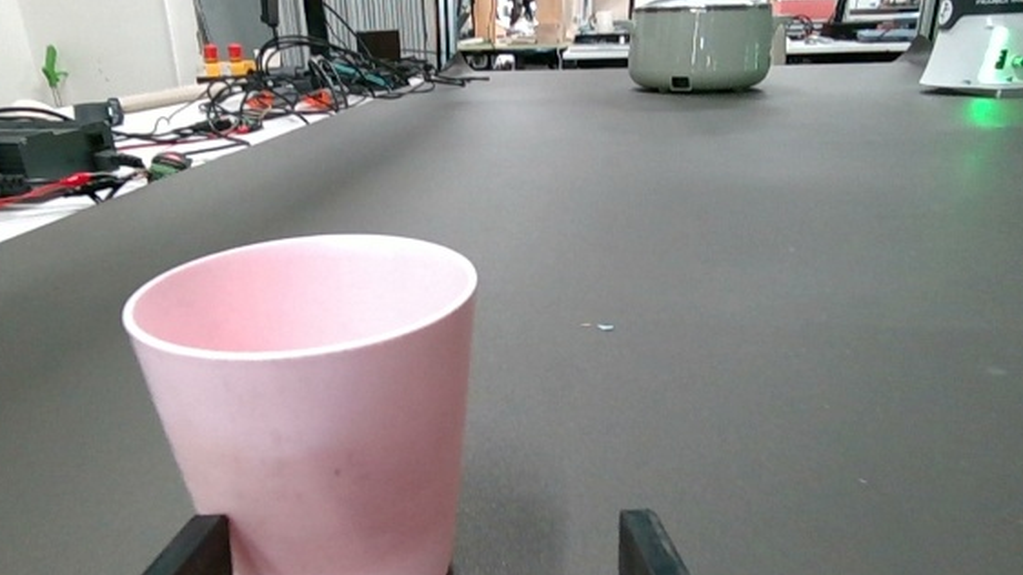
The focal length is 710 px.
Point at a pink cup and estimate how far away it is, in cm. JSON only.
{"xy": [304, 361], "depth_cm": 12.3}
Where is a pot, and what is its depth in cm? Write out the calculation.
Pixel: (696, 42)
Edge pixels: (632, 33), (772, 33)
Span in the image = 772 − 632 = 140 px
True span ≈ 23.5 cm
Depth = focal length × true span ÷ span in the image = 710 × 23.5 ÷ 140 = 119.2 cm
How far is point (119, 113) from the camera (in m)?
1.177
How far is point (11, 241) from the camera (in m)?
0.503
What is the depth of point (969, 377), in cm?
26.9
